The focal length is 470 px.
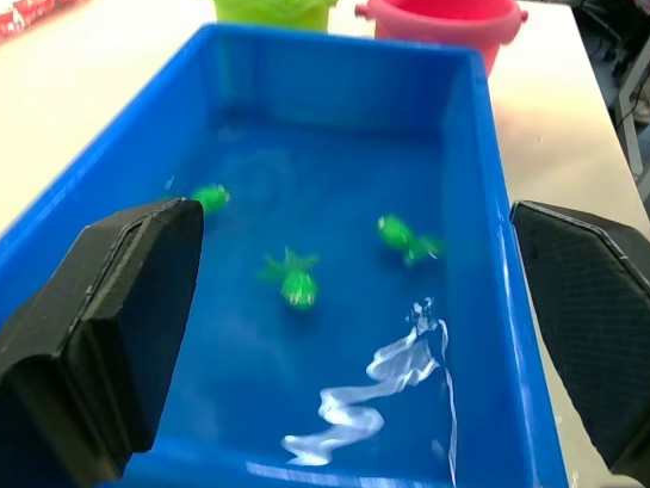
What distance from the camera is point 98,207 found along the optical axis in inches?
8.70

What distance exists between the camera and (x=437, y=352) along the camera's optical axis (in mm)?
215

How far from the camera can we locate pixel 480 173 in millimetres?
213

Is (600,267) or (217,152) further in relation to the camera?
(217,152)

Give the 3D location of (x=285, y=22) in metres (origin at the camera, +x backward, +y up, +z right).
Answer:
(-0.349, 0.166, -0.029)

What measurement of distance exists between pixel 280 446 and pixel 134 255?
0.147 m

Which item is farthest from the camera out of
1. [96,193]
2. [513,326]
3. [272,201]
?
[272,201]

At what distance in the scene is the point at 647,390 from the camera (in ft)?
0.199

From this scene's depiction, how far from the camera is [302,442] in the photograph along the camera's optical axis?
191 millimetres

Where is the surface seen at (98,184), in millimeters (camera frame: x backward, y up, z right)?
(-218, 28, -105)

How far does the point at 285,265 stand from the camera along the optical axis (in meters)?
0.249

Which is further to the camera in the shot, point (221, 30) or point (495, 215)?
point (221, 30)

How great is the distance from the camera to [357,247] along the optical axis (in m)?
0.259

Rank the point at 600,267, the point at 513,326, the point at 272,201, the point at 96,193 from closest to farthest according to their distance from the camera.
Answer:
the point at 600,267
the point at 513,326
the point at 96,193
the point at 272,201

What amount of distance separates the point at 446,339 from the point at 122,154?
0.599 ft

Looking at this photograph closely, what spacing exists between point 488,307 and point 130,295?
140mm

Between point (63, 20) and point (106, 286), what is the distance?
602 millimetres

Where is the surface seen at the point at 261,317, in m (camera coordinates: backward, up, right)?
(-0.228, -0.036, -0.030)

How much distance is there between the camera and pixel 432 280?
242 millimetres

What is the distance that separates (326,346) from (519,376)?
98 millimetres

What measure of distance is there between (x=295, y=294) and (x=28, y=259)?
0.112m

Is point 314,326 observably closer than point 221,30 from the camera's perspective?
Yes

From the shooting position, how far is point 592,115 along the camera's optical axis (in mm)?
413
